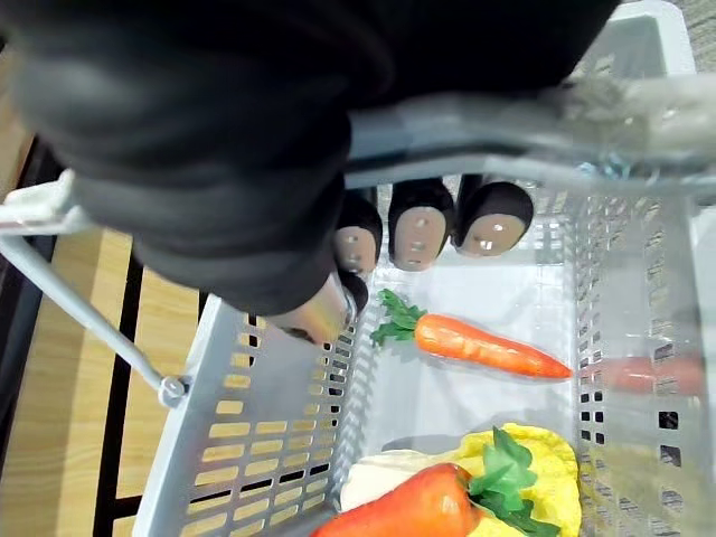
Input: Which of the yellow leafy vegetable seen at (536,469) and the point at (557,142) is at the front, depth-wise? Answer in JSON.
Output: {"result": "point at (557,142)"}
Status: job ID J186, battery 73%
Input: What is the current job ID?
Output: J186
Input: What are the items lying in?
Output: A light grey plastic basket
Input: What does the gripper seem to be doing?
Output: Picking or placing vegetables in a basket
Input: Now find how far the yellow leafy vegetable seen at (536,469) is from the point at (218,422). [cm] Roughly is fine. Answer in JSON.
Output: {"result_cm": 22}
Input: Pick the farther one: the point at (218,422) or the point at (631,83). Answer in JSON.
Output: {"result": "point at (218,422)"}
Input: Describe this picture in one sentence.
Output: A dark gripper with several fingers reaches into a light grey plastic basket holding an orange carrot and other vegetable-like items, including a crumpled yellow one.
Input: How far apart, point to point, are the point at (269,332) and the point at (557,142) (cm)? Roughly is fine. Answer in JSON.
Output: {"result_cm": 22}
